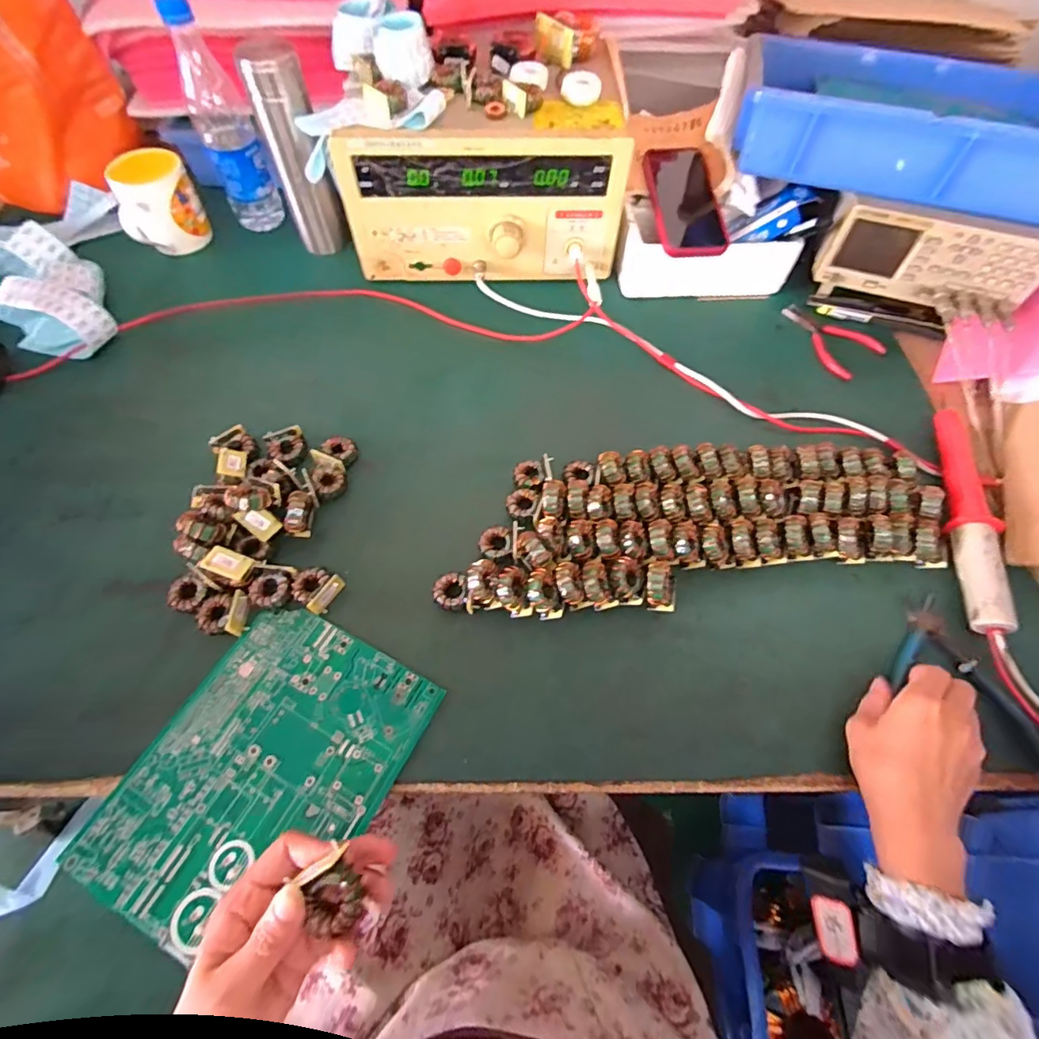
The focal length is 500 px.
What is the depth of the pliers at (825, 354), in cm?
62.5
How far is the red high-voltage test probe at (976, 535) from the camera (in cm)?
48.9
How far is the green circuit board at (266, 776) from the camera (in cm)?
38.4
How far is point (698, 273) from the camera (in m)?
0.614
